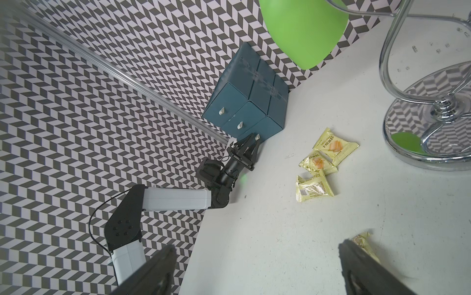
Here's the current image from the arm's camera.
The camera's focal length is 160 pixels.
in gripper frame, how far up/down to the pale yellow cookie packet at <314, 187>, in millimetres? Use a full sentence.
The up/down move of the end effector in its own frame that lines it up with the pale yellow cookie packet at <314, 187> is 110 millimetres down.

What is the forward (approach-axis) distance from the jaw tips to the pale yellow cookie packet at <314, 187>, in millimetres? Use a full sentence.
Moving straight along its axis, the tool tip reaches the level of the pale yellow cookie packet at <314, 187> after 197 millimetres.

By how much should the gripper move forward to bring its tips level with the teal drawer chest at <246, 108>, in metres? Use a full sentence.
In the gripper's forward direction, the gap from the tips to the teal drawer chest at <246, 108> measures 0.441 metres.

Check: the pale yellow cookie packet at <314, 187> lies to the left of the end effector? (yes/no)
no

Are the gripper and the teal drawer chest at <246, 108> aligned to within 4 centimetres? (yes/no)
yes

